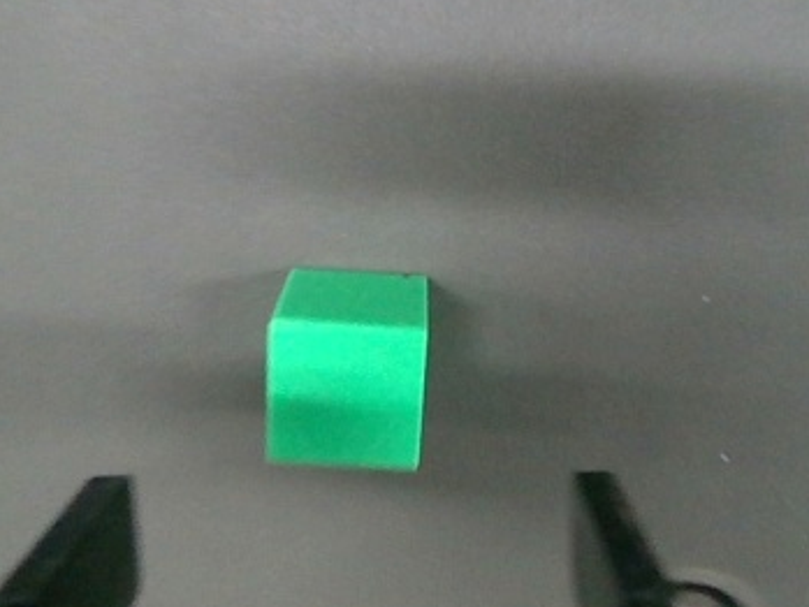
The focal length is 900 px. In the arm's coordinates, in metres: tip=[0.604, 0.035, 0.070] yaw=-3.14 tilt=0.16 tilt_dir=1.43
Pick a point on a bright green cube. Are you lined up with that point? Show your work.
Bright green cube: pixel (346, 337)
Going straight down, the gripper lands at: (368, 456)
Error right in the picture ≈ -0.004 m
Error up in the picture ≈ 0.028 m
Picture right, in the arm's axes = (cos(yaw), sin(yaw)) = (cos(-3.14), sin(-3.14)) = (-1.000, -0.002)
Picture up, in the arm's axes = (-sin(yaw), cos(yaw)) = (0.002, -1.000)
Move = error right · picture right + error up · picture up = -0.004 · (-1.000, -0.002) + 0.028 · (0.002, -1.000) = (0.004, -0.028) m
New position = tip + move = (0.604, 0.035) + (0.004, -0.028) = (0.608, 0.007) m
Length of the move = √(0.004² + (-0.028)²) = 0.028 m
Lined up (within 0.02 m)? 0.028 ≥ 0.02, so no
